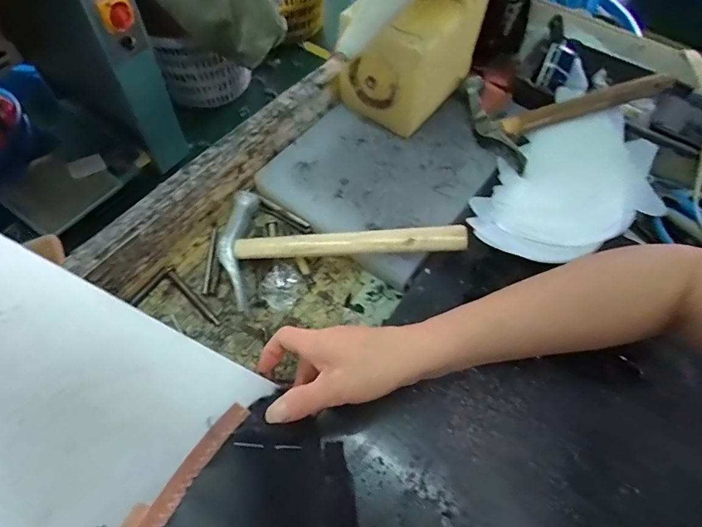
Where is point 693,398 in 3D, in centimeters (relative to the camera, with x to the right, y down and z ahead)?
(28.3, 11.1, 36.1)

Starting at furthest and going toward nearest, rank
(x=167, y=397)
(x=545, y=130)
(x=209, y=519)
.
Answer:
(x=545, y=130)
(x=167, y=397)
(x=209, y=519)

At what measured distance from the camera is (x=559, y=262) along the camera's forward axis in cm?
41.7

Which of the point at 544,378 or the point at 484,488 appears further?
the point at 544,378

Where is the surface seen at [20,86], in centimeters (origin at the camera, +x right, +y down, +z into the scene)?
(-105.4, -56.4, 139.2)

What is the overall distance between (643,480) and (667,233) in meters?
0.26

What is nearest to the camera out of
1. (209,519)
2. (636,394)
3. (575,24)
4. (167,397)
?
(209,519)

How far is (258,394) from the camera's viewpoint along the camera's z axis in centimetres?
32.2

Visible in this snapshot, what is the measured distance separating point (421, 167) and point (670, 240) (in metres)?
0.28

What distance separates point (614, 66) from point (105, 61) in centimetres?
103.1

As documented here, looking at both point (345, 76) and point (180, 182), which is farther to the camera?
point (345, 76)

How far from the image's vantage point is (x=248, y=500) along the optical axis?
287mm

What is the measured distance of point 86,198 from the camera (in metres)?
1.27

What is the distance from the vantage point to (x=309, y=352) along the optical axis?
31.9 centimetres

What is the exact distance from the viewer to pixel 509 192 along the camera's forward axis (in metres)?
0.46

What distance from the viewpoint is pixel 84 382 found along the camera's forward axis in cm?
30.7

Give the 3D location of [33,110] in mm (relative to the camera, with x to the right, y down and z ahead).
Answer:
(-1044, -503, 1434)

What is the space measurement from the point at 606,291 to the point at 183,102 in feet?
4.99

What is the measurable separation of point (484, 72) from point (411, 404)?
443 millimetres

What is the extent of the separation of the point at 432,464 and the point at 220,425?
6.56 inches

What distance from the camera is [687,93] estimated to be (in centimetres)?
51.1

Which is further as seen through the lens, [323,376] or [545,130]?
[545,130]

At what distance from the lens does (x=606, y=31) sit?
0.56 metres
